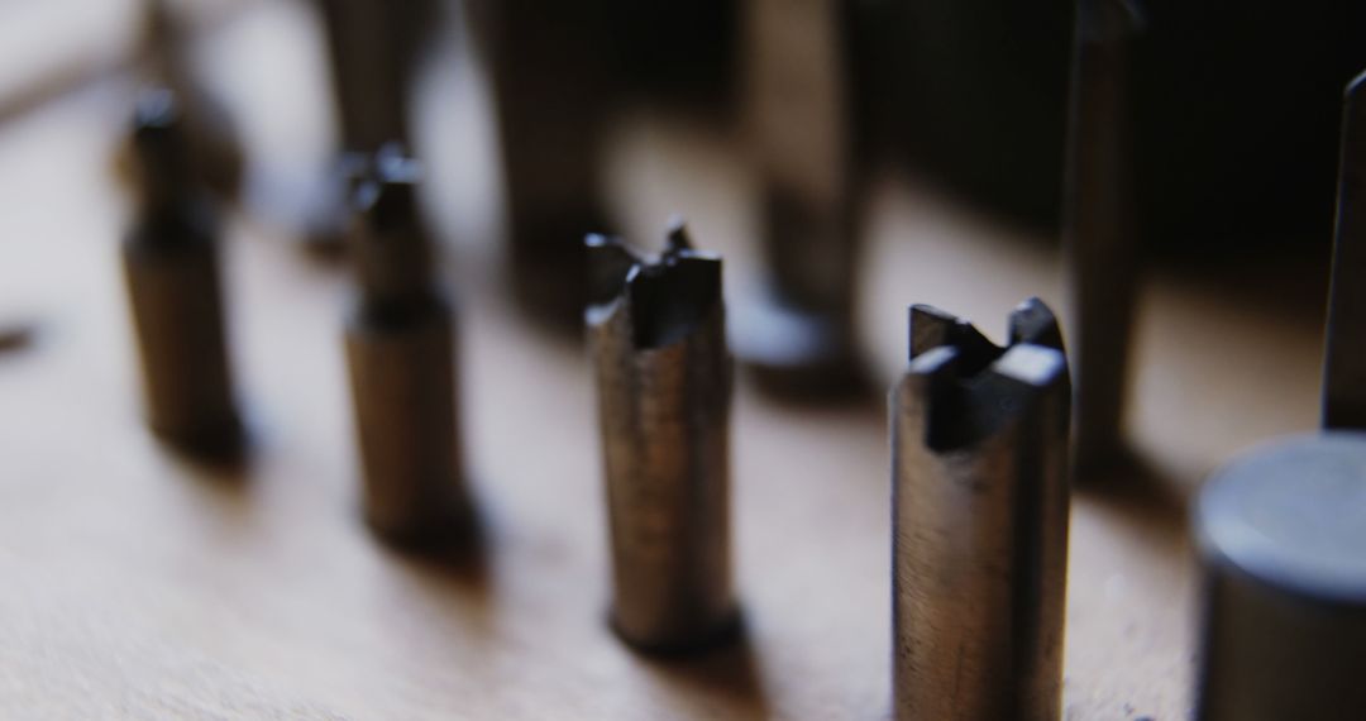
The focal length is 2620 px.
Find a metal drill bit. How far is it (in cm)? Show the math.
Location: (663, 442)
Endpoints: (670, 233), (679, 647)
Size in pixels = sqrt((679 - 670)**2 + (647 - 233)**2) = 414 px
Physical size ~ 4.1 cm
Depth = focal length * physical size / size in pixels = 2620 * 4.1 / 414 = 25.9 cm
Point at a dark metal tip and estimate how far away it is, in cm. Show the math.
Location: (980, 372)
Endpoints: (921, 396), (1060, 340)
Size in pixels = sqrt((1060 - 921)**2 + (396 - 340)**2) = 150 px
Physical size ~ 1.3 cm
Depth = focal length * physical size / size in pixels = 2620 * 1.3 / 150 = 22.7 cm
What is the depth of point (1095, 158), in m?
0.277
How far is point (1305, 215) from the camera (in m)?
0.337
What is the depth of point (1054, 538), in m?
0.226
